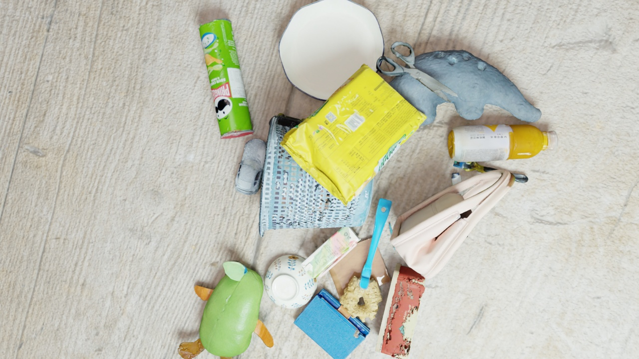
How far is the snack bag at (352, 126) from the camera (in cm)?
78.3
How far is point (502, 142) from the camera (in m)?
0.821
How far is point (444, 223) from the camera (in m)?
0.769
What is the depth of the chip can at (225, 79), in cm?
94.4
